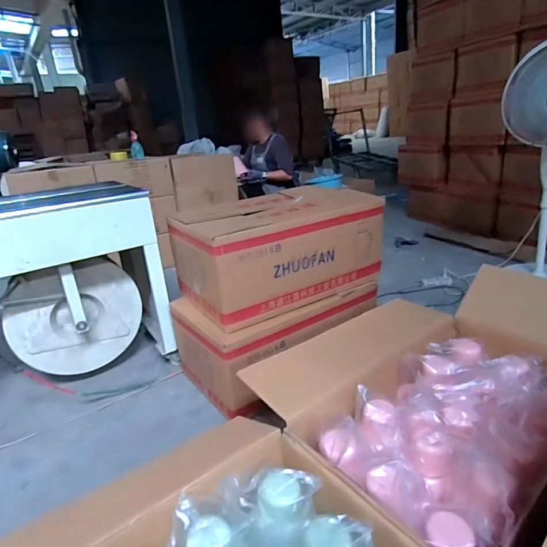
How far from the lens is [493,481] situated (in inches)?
28.45

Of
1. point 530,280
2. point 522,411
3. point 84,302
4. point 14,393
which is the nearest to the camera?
point 522,411

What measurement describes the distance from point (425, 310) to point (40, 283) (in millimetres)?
1348

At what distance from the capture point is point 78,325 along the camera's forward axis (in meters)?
1.428

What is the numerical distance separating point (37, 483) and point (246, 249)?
950mm

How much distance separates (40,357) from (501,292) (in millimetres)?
1651

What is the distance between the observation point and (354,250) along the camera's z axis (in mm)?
1470

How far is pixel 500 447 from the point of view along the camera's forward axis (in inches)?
31.31

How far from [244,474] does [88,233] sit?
0.980 metres

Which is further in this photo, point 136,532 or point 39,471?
point 39,471

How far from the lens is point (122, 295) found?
1.632 metres

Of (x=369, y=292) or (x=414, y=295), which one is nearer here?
(x=369, y=292)

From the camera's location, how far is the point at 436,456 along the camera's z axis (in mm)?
816

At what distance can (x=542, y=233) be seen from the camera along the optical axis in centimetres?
210.4

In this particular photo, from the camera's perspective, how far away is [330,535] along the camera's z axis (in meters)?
0.672

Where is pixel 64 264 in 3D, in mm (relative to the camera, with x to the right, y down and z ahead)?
(-720, -31, 1367)

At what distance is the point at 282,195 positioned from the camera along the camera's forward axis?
1.641 m

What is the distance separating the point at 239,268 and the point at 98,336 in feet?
2.491

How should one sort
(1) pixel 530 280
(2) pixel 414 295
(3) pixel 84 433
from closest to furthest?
(1) pixel 530 280 < (3) pixel 84 433 < (2) pixel 414 295

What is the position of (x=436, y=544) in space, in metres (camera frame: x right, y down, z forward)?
(0.263, 0.437, 0.639)

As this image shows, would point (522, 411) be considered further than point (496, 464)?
Yes

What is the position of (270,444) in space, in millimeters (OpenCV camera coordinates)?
(-7, 359, 833)

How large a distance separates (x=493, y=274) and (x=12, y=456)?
5.527 ft
